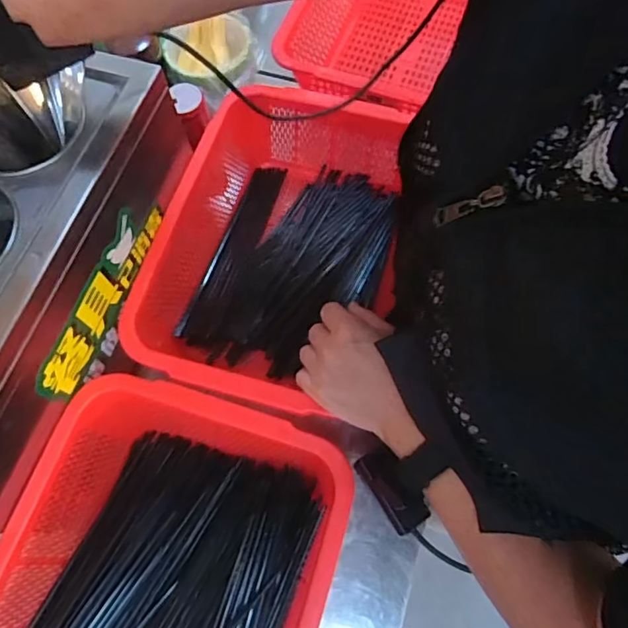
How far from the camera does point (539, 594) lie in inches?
13.58

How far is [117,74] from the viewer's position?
17.82 inches

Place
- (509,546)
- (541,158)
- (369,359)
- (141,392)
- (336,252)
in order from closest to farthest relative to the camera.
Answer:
1. (541,158)
2. (509,546)
3. (369,359)
4. (141,392)
5. (336,252)

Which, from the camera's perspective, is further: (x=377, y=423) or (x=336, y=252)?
(x=336, y=252)

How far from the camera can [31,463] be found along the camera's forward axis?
43.9 centimetres

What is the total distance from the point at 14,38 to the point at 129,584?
44.2 centimetres

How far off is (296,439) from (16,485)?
9.19 inches

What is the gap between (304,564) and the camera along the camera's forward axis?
449 millimetres

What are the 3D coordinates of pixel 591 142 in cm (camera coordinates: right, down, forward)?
(10.6, -6.5, 19.9)

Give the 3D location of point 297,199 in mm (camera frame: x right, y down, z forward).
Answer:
(-20, -140, 640)

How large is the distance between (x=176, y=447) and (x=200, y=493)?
0.056 meters

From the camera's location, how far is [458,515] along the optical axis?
38.4cm

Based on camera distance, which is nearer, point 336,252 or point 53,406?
point 53,406

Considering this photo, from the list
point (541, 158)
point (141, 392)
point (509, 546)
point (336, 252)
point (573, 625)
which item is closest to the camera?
point (541, 158)

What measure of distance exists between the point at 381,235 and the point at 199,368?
0.887 ft

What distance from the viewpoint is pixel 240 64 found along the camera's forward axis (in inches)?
25.68

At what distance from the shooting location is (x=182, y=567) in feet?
1.541

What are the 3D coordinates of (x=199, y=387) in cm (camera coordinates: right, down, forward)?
(-10.2, 6.6, 46.9)

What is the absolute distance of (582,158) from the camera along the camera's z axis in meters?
0.205

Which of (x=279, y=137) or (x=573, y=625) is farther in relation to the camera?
(x=279, y=137)

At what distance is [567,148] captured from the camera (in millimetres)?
215

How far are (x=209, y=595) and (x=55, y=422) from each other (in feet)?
0.655

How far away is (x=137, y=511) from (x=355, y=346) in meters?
0.275
